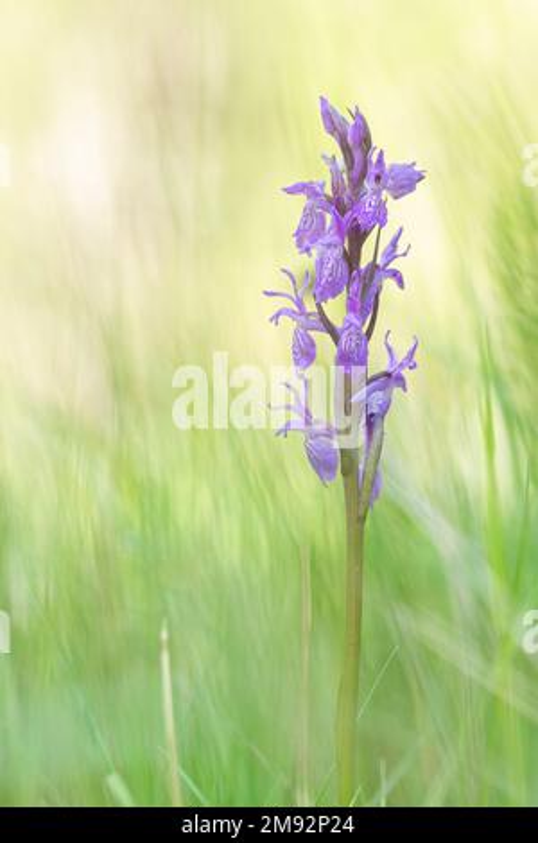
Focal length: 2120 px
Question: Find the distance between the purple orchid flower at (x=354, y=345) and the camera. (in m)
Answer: 0.44 metres

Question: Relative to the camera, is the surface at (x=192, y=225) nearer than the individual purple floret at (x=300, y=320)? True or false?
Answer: false

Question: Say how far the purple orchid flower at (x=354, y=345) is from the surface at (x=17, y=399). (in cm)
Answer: 21 centimetres

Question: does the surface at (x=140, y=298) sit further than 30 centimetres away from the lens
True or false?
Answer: true

